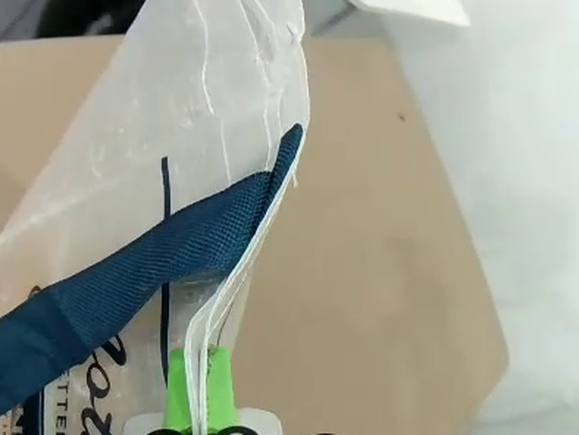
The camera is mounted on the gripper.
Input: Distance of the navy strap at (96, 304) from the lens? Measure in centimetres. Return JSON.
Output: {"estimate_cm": 13.3}
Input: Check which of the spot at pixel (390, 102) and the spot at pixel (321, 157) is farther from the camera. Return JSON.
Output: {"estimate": "spot at pixel (390, 102)"}
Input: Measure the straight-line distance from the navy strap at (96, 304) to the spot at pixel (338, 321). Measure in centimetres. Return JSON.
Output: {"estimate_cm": 46.5}
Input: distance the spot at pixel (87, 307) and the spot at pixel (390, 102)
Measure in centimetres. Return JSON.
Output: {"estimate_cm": 72.2}
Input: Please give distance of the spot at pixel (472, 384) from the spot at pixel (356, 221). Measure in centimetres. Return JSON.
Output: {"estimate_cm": 32.0}
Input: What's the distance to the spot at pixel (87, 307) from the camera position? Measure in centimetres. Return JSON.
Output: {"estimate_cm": 13.2}
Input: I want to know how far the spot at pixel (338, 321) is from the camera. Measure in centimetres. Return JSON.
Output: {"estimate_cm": 57.6}
